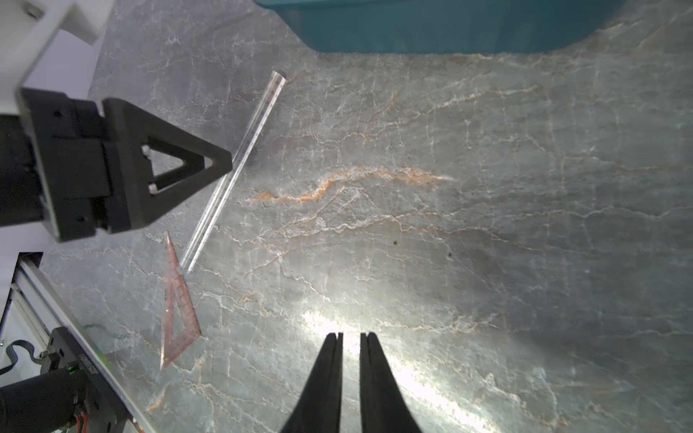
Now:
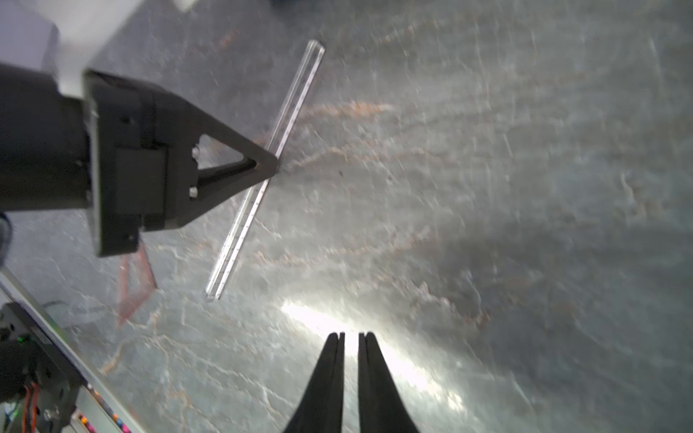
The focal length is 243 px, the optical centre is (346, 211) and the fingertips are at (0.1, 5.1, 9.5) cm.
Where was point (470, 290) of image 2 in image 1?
[543, 390]
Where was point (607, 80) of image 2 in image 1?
out of view
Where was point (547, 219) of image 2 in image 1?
[635, 323]
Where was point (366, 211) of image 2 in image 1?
[423, 286]
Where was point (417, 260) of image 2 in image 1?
[482, 348]
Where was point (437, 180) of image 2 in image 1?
[505, 264]
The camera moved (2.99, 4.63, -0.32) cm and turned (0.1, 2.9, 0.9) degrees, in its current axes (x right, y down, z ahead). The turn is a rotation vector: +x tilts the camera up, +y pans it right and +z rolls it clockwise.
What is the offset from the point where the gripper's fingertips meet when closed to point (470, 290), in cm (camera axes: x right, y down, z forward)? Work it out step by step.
In image 1: (543, 390)
Lens distortion: small
Corrected for the turn = (543, 390) rotated by (-0.1, -2.9, -0.9) degrees = (526, 381)
Disparity in y = 381 − 290 = 91 px
Pixels from centre = 381 − 211 = 170 px
Depth = (focal length × move down − pixels from centre × move ahead) / disparity = (243 × 4.63 − 170 × (-0.32)) / 91 = (1125.09 − (-54.4)) / 91 = 1179.49 / 91 = 13.0 cm
Right of the camera ≈ 6.6 cm
Down from the camera ≈ 3.9 cm
Offset = (right, down, depth) − fingertips = (6.6, 3.9, 13.0) − (0.1, 5.1, 9.5) = (6.5, -1.2, 3.5) cm
Between the fingers? no
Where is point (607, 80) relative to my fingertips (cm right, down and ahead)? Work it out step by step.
In image 1: out of view, so can't triangulate
Estimated depth ≈ 12.8 cm
Right of the camera ≈ 13.8 cm
Down from the camera ≈ -6.5 cm
Offset = (right, down, depth) − fingertips = (13.8, -6.5, 12.8) − (0.1, 5.1, 9.5) = (13.7, -11.6, 3.3) cm
Between the fingers? no
